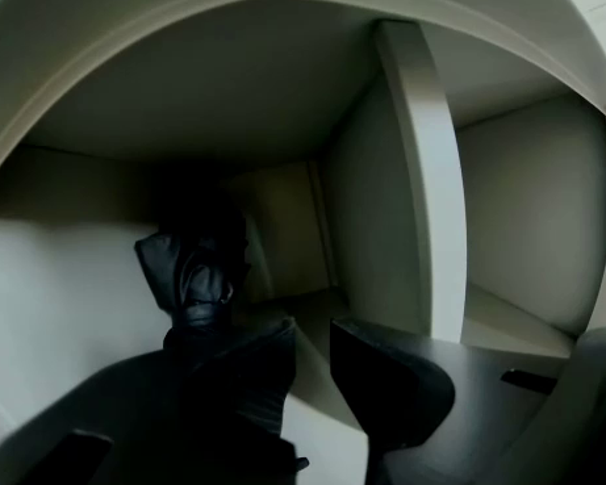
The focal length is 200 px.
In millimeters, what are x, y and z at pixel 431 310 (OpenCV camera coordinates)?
(59, 33, 80)

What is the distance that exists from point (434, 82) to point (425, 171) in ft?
0.127

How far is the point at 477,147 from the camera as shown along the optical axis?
9.20 inches

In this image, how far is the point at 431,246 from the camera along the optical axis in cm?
7.2

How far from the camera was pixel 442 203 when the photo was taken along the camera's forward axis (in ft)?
0.224

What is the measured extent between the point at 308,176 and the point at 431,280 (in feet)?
1.189

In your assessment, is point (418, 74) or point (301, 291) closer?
point (418, 74)

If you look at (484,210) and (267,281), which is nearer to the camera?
(484,210)

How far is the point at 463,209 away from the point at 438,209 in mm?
14

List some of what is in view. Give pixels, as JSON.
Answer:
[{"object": "open locker", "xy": [395, 197]}, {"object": "black folded umbrella", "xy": [197, 276]}]

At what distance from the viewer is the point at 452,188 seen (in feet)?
0.219

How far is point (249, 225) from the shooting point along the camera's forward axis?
417 millimetres

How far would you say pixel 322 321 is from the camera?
341 millimetres

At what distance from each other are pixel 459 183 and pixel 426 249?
0.102 feet

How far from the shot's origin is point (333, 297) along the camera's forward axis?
0.405 meters

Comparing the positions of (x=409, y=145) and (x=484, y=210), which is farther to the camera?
(x=484, y=210)

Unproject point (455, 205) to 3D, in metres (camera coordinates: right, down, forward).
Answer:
(0.063, -0.014, 0.068)

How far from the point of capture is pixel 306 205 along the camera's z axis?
0.414m
